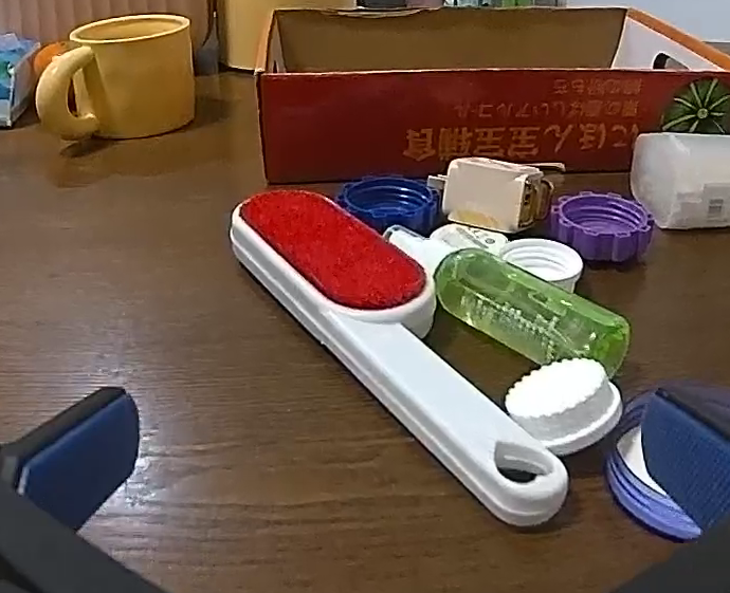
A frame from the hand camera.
| the yellow mug at (127, 77) depth beyond the white plug adapter at (492, 193) | 136 millimetres |
| the red cardboard box at (503, 119) depth beyond the red-and-white lint brush at (386, 341) | 167 millimetres |
| the translucent white case at (714, 183) depth beyond the green bottle at (529, 310) | 93 millimetres |
| pixel (120, 274) depth beyond pixel (488, 591) | 164 millimetres |
